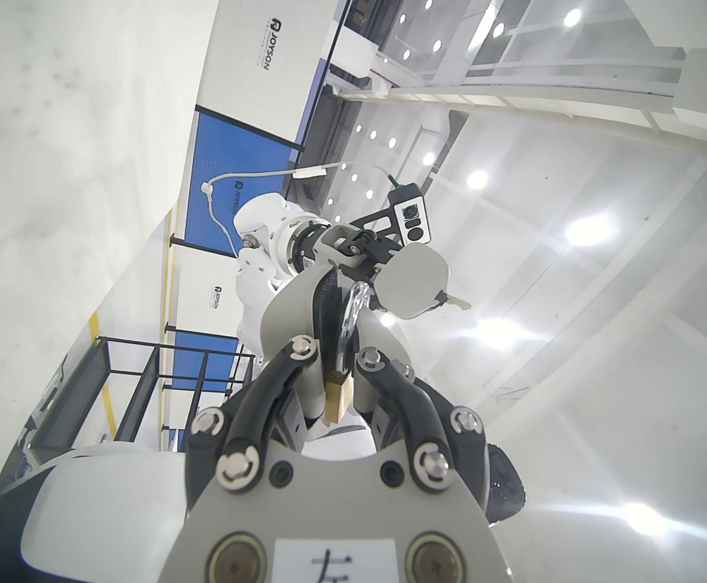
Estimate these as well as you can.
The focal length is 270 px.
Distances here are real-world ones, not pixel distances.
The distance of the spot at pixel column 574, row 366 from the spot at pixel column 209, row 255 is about 552 centimetres.
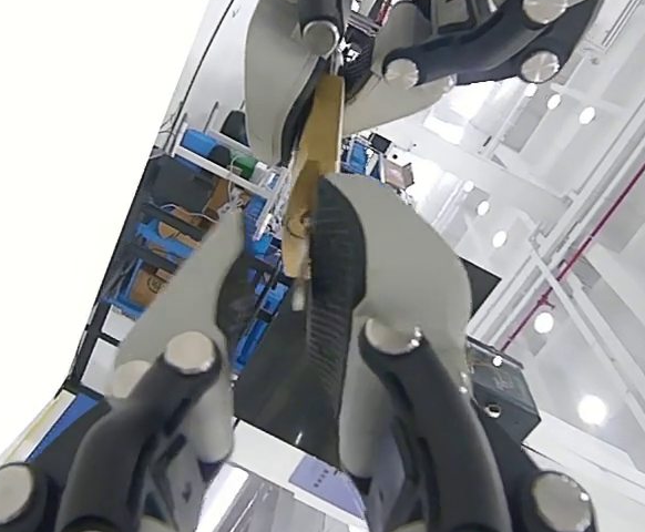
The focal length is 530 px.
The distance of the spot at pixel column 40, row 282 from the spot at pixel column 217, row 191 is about 275 centimetres.
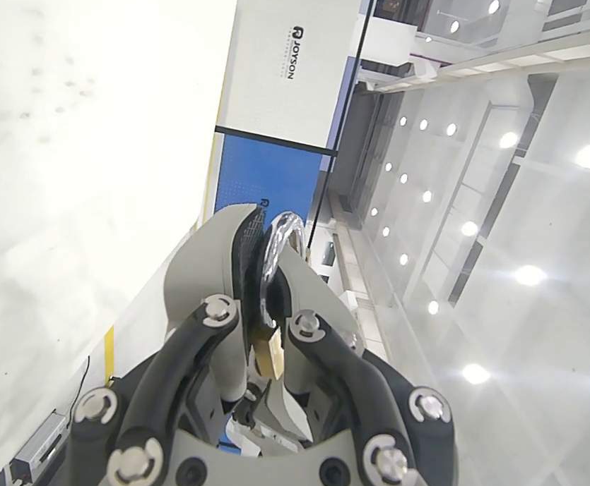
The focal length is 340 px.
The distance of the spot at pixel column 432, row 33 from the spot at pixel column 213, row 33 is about 1147 centimetres.
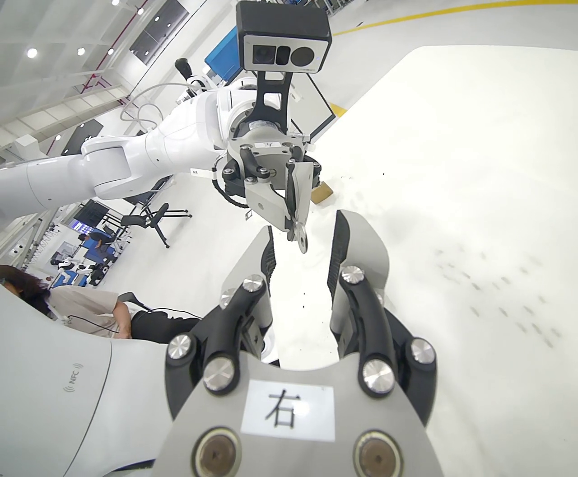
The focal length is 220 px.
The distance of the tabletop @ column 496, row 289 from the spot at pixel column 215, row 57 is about 221 centimetres.
